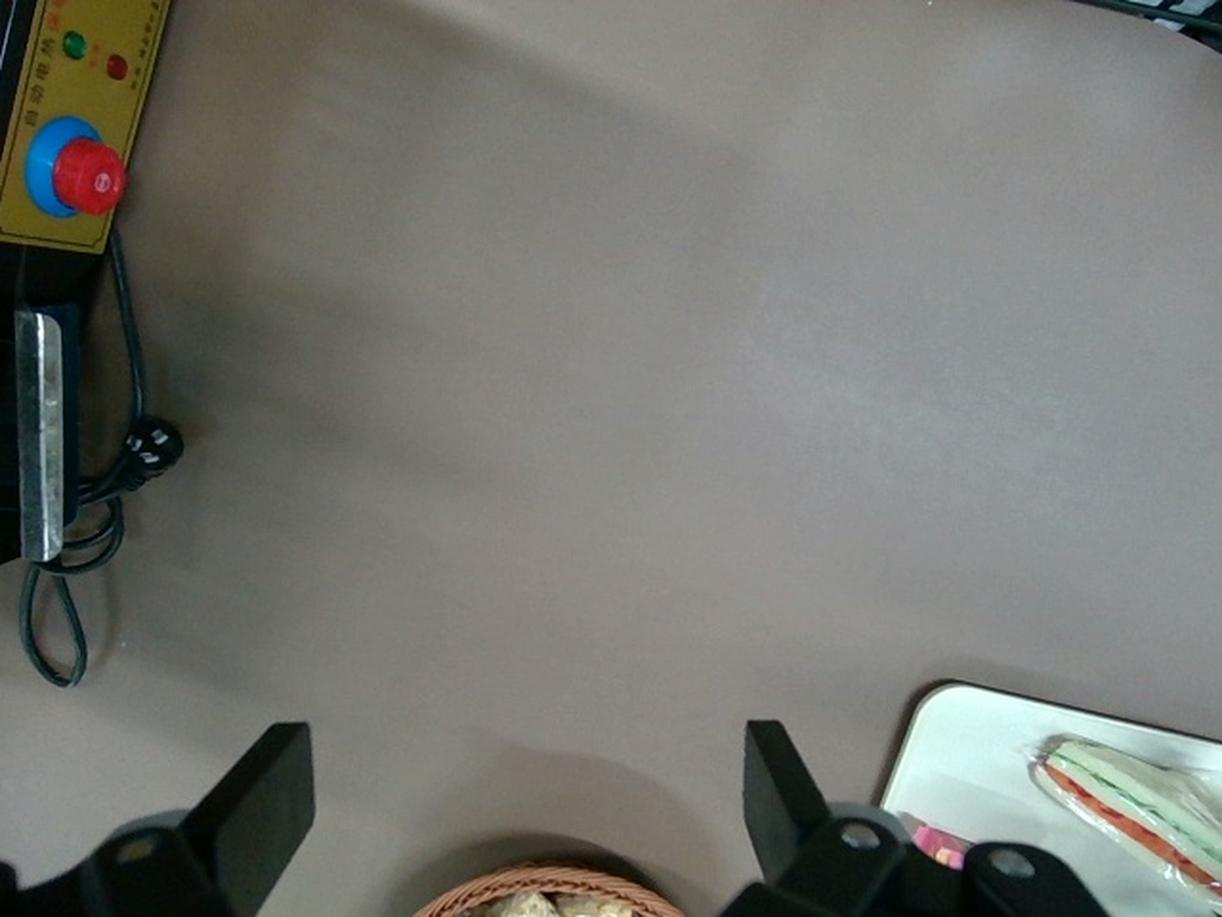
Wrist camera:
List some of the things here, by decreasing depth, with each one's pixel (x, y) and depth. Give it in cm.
1. white tray: [967, 753], 55.2 cm
2. wicker basket: [524, 877], 53.9 cm
3. wrapped sandwich: [1167, 818], 50.1 cm
4. yellow control box: [90, 62], 43.7 cm

